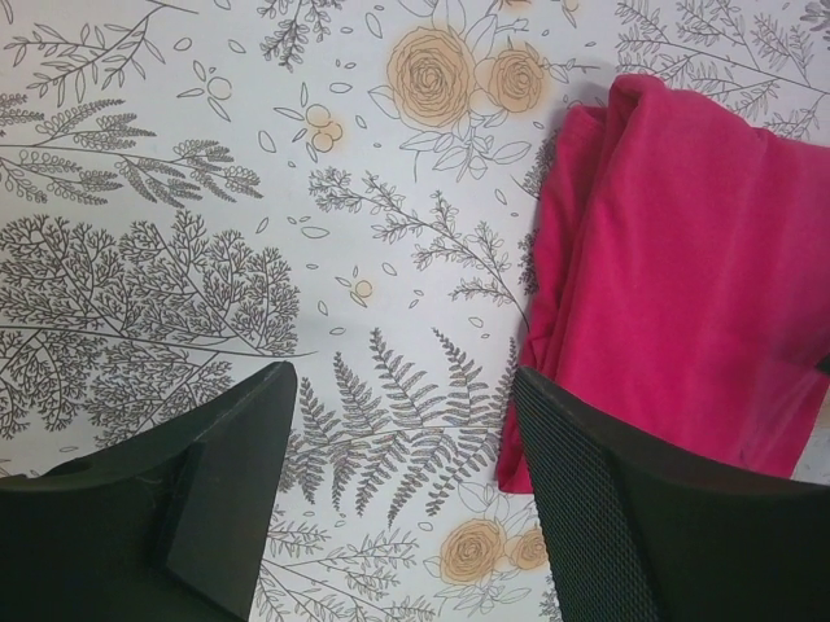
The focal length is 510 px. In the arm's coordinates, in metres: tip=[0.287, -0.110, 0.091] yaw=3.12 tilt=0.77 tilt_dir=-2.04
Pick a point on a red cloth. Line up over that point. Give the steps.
Red cloth: pixel (681, 305)
Spot straight below the gripper: (334, 325)
Offset right in the image ≈ 0.170 m
Offset up in the image ≈ 0.003 m
Image right, in the arm's axes = (cos(yaw), sin(yaw)) = (cos(3.12), sin(3.12)) = (-1.000, 0.022)
Image up, in the arm's axes = (-sin(yaw), cos(yaw)) = (-0.022, -1.000)
Move = offset right · image right + offset up · image up = 0.170 · (-1.000, 0.022) + 0.003 · (-0.022, -1.000) = (-0.170, 0.001) m
New position = tip + move = (0.287, -0.110) + (-0.170, 0.001) = (0.117, -0.109) m
Length of the move = √((-0.170)² + 0.001²) = 0.170 m
Lined up to begin with (within 0.02 m)? 0.170 ≥ 0.02, so no
